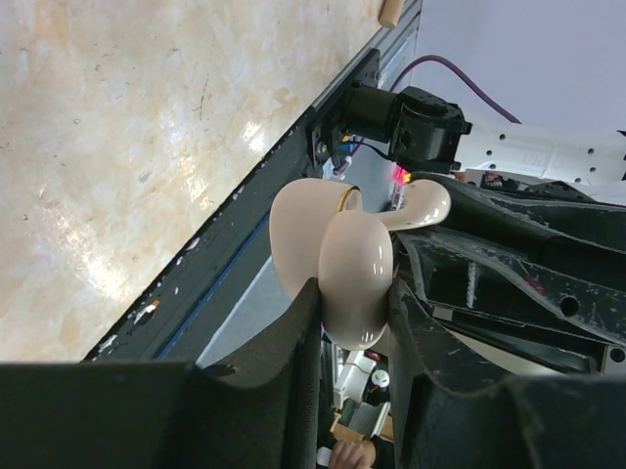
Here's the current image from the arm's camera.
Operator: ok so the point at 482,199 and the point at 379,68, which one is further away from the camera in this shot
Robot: Of the pair the point at 482,199 and the point at 379,68, the one farther out is the point at 379,68.
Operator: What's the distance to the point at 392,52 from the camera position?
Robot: Relative to the camera, the point at 392,52 sits at a depth of 65.2 centimeters.
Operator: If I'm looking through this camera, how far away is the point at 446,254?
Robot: From the look of it, the point at 446,254 is 16.4 centimeters from the camera.
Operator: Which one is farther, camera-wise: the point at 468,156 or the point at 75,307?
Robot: In terms of distance to the camera, between the point at 468,156 and the point at 75,307 the larger belongs to the point at 468,156.
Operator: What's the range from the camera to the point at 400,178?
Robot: The point at 400,178 appears at a camera distance of 98.3 centimeters.
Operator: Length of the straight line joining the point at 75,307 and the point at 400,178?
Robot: The Euclidean distance from the point at 75,307 to the point at 400,178 measures 81.7 centimeters.
